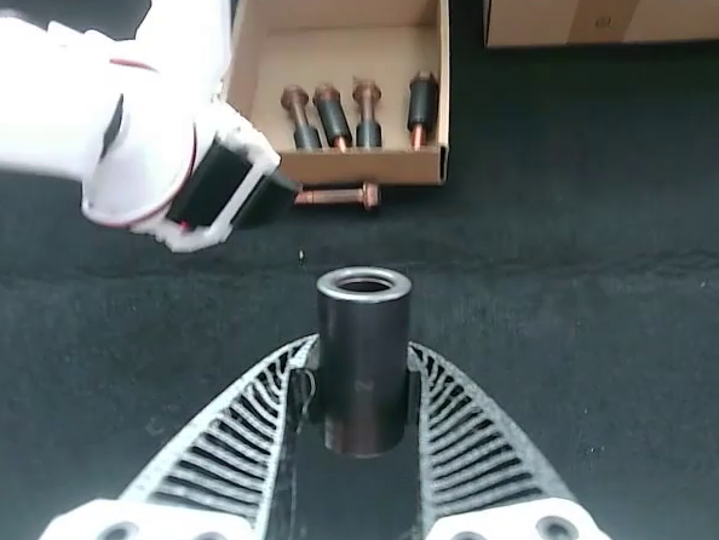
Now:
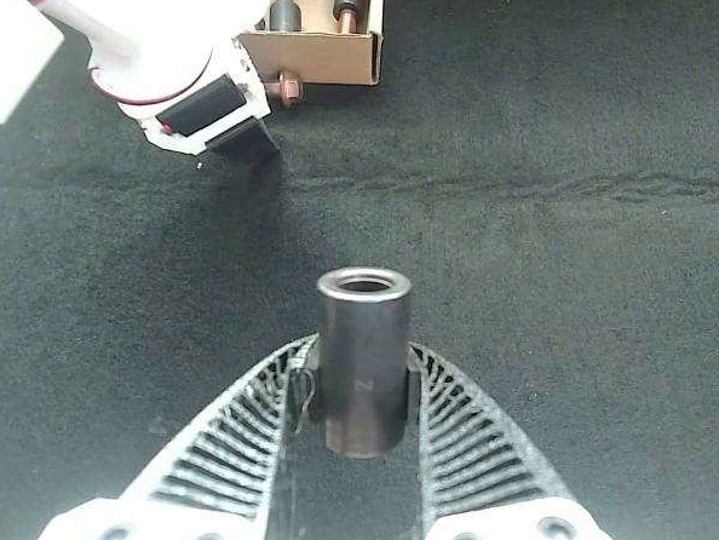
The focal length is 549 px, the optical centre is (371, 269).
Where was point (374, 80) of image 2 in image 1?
[442, 181]
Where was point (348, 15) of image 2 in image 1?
[419, 127]
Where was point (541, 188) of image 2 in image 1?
[590, 265]
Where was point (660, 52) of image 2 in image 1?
[694, 144]
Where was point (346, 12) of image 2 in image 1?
[418, 125]
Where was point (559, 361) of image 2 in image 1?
[613, 419]
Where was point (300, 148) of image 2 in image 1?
[381, 239]
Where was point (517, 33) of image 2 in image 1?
[563, 134]
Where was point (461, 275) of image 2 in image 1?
[522, 343]
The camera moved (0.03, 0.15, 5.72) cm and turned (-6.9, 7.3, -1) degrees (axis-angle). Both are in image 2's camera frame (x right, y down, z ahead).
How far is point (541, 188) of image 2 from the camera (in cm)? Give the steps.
In image 1: (590, 265)
Lens distortion: small
Corrected for the turn = (590, 265) rotated by (6.9, -7.3, 1) degrees = (514, 203)
Shift in x = 514 − 541 = -27 px
Pixels from centre = 514 − 371 = 143 px
Depth = (focal length × move right − pixels from centre × move ahead) / shift = (549 × 0.03 − 143 × 5.72) / (-27) = (16.47 − 817.96) / (-27) = -801.49 / (-27) = 29.7 cm
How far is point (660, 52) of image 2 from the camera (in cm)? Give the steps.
In image 1: (694, 144)
Lens distortion: small
Corrected for the turn = (694, 144) rotated by (6.9, -7.3, 1) degrees = (617, 88)
Shift in x = 617 − 660 = -43 px
Pixels from centre = 617 − 371 = 246 px
Depth = (focal length × move right − pixels from centre × move ahead) / shift = (549 × 0.03 − 246 × 5.72) / (-43) = (16.47 − 1407.12) / (-43) = -1390.65 / (-43) = 32.3 cm
